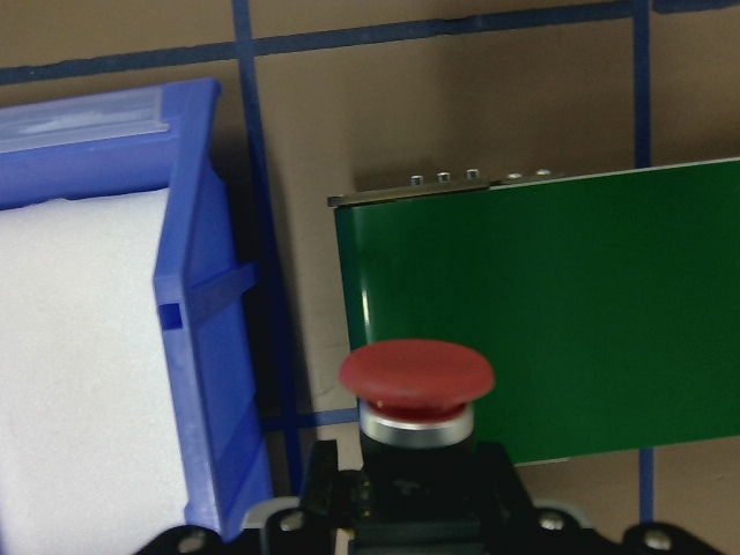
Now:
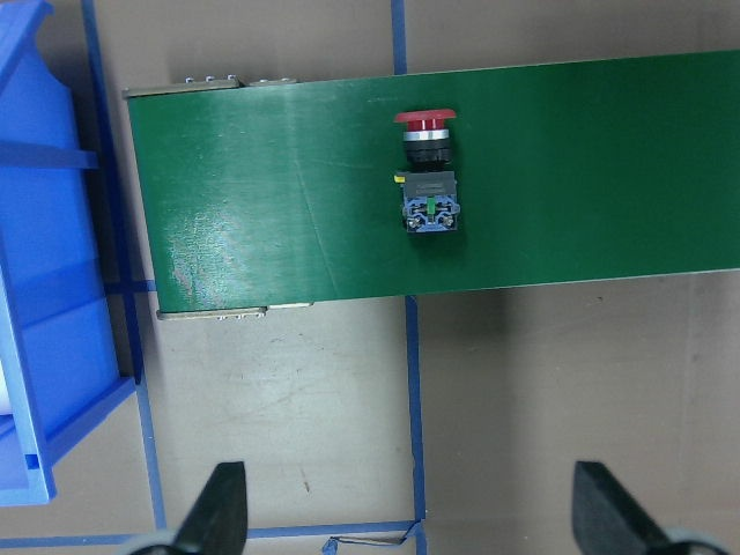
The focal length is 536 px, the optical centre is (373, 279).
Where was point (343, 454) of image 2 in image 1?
out of view
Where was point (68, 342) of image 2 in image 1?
hidden
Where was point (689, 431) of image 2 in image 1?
out of view
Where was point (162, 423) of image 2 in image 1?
out of view
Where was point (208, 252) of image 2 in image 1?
hidden
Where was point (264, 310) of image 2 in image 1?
hidden
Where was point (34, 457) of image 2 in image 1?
out of view
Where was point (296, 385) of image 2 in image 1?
hidden
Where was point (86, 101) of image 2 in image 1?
[243, 196]
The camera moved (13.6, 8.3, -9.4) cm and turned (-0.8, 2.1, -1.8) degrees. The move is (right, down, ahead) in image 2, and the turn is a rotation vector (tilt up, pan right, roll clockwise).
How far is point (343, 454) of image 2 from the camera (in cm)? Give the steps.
Same point in image 1: out of view, so can't triangulate
Depth ≈ 47.9 cm
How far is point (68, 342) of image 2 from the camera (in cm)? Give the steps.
Same point in image 1: hidden, so can't triangulate
Depth ≈ 39.2 cm
